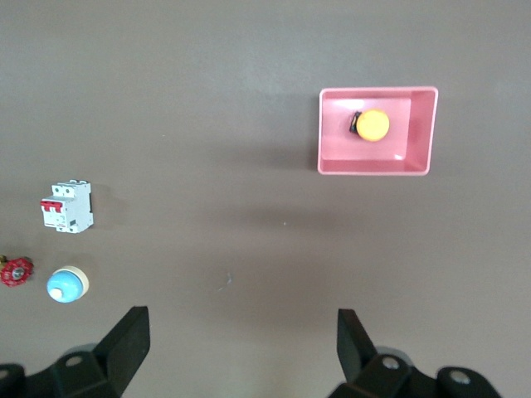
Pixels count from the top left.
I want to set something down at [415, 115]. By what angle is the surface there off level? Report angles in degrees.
83

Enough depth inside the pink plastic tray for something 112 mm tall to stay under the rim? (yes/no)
no

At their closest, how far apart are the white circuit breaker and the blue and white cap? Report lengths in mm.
91

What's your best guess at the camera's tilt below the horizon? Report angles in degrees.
75

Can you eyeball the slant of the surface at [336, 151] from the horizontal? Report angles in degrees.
1

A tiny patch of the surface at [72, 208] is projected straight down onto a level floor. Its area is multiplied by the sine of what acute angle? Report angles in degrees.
3

